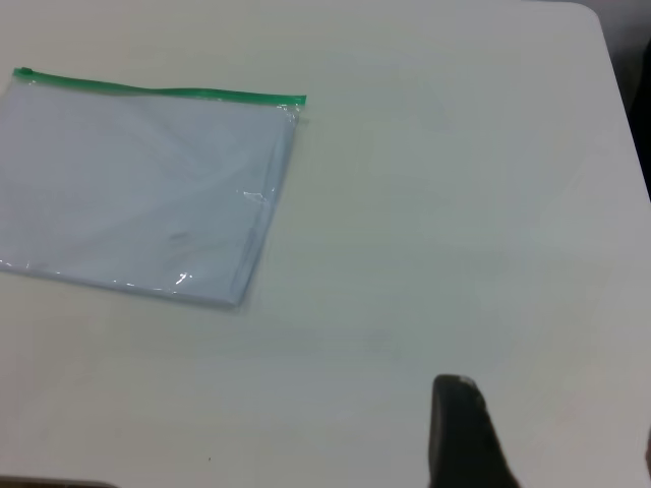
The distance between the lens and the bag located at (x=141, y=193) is 58 cm.
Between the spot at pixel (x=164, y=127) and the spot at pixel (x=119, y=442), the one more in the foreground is the spot at pixel (x=119, y=442).
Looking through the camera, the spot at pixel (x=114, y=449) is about 46 cm away.
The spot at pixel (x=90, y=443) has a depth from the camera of 46 cm.
